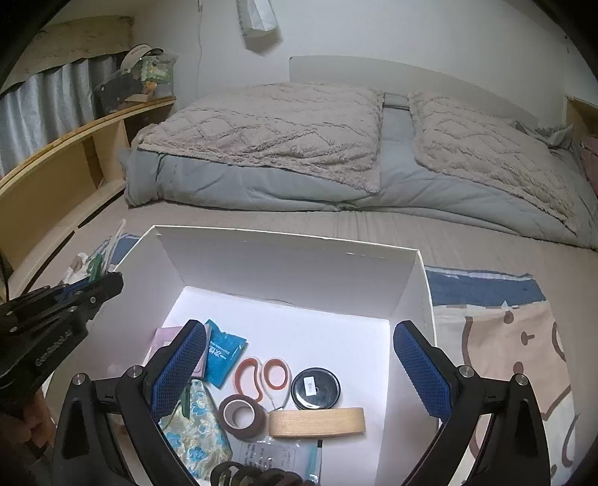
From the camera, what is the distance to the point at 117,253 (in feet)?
1.251

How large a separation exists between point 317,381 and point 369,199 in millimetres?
414

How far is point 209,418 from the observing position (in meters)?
0.170

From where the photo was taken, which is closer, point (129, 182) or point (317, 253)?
point (317, 253)

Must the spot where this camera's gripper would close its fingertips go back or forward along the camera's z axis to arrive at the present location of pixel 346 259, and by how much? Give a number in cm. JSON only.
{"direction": "forward", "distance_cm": 8.9}

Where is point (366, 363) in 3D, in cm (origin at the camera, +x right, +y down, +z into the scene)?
(7.3, 11.8, 23.0)

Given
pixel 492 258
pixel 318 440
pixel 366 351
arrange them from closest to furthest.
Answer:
pixel 318 440, pixel 366 351, pixel 492 258

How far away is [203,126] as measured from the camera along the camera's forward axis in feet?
1.675

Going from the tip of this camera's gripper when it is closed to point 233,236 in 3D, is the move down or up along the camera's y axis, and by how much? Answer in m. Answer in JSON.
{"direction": "up", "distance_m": 0.058}

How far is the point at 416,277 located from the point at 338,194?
0.351 m

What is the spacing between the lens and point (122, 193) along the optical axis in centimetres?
66.2

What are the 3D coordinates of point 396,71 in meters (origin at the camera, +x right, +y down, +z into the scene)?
(0.353, -0.680, 0.587)

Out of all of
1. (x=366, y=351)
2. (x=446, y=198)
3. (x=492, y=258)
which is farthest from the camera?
(x=446, y=198)

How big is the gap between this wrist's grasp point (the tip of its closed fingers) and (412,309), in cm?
11.5

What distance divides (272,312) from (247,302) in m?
0.039

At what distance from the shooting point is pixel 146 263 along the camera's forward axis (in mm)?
241

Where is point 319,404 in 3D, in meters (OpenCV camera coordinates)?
(0.018, 0.139, 0.185)

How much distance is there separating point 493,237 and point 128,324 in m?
0.720

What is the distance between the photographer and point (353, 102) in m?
0.551

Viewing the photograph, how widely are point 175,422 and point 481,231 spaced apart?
0.678 metres

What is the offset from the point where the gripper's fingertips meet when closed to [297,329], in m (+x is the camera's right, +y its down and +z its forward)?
(-0.005, 0.050, 0.139)

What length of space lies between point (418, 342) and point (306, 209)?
1.514ft

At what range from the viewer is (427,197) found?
478mm

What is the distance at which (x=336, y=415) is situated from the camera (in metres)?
0.159

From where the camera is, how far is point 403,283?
219mm

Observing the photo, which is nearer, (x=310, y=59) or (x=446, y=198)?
(x=446, y=198)

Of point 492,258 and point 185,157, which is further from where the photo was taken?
point 185,157
